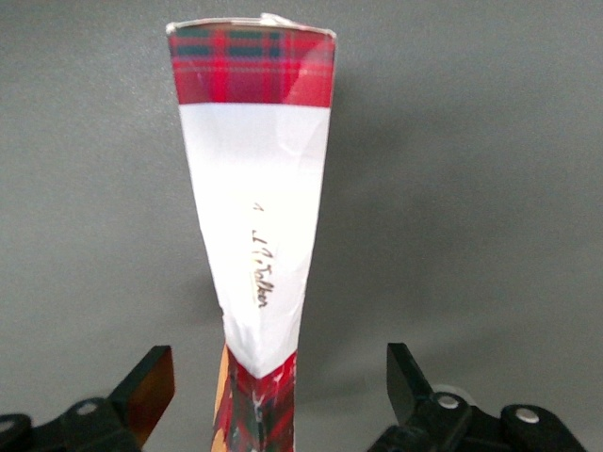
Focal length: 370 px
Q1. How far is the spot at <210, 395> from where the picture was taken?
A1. 22.1 cm

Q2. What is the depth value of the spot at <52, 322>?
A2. 20.2 cm

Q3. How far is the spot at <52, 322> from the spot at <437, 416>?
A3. 20.5 cm

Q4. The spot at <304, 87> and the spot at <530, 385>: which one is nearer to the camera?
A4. the spot at <304, 87>

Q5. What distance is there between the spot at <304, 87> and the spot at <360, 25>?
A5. 10.2 cm

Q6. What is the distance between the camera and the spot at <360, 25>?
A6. 16.2 cm

